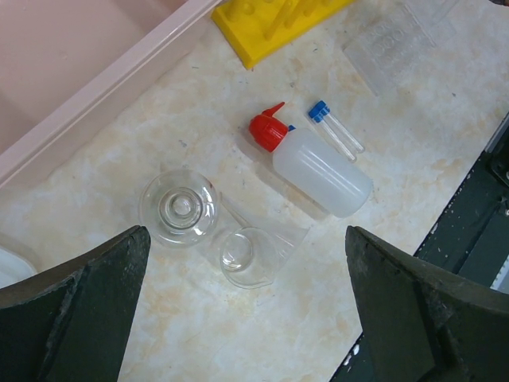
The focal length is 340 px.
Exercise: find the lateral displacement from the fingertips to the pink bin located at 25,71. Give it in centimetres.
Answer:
22.7 left
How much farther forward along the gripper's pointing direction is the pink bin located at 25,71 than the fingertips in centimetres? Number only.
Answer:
23.8
